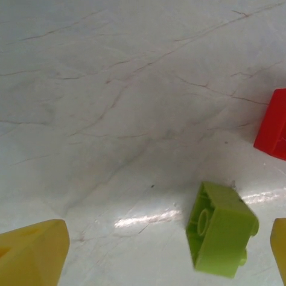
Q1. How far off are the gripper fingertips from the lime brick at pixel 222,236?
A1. 25 mm

